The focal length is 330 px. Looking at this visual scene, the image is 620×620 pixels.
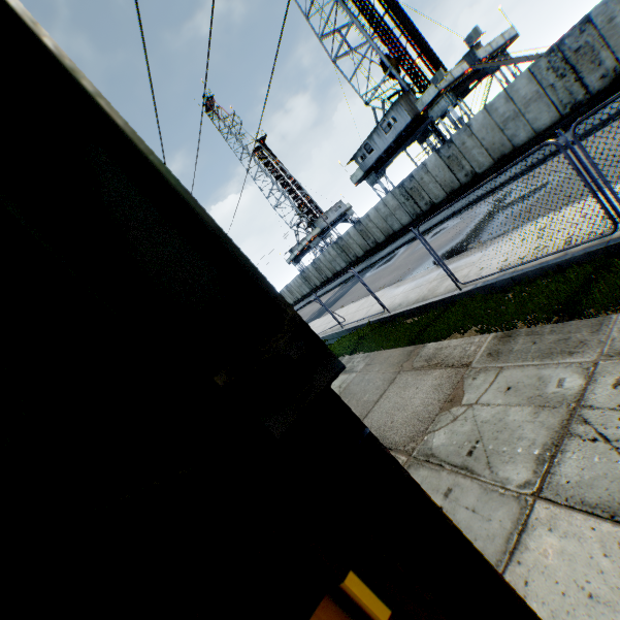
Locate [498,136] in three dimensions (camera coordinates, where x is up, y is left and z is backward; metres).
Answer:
(9.50, -10.40, -18.11)

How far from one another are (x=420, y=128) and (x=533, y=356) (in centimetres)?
2619

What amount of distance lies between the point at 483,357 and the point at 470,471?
2369mm

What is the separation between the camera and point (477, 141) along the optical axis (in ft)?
62.4

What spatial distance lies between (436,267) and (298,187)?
51.5 meters

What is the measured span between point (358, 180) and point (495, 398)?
3034cm

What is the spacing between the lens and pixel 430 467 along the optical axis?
4611mm

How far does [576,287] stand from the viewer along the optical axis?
218 inches

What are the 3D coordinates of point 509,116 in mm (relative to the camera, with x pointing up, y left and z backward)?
(10093, -10403, -17199)

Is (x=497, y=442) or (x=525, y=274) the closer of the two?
(x=497, y=442)

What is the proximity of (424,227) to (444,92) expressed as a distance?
9.78m

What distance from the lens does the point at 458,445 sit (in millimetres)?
4579

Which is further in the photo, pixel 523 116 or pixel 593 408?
pixel 523 116

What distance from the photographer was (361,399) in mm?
7977

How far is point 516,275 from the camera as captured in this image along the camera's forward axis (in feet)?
24.5

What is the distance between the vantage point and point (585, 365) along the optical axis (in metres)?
4.13

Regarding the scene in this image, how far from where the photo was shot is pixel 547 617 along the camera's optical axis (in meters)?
2.51

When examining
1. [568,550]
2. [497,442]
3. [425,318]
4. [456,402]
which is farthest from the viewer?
[425,318]

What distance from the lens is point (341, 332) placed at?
15647mm

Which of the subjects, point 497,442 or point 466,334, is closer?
point 497,442

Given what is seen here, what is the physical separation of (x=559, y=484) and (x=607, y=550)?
683 millimetres

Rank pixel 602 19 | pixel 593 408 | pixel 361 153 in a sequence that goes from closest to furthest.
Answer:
1. pixel 593 408
2. pixel 602 19
3. pixel 361 153

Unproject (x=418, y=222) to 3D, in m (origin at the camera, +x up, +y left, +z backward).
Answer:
(6.79, -8.45, -25.57)
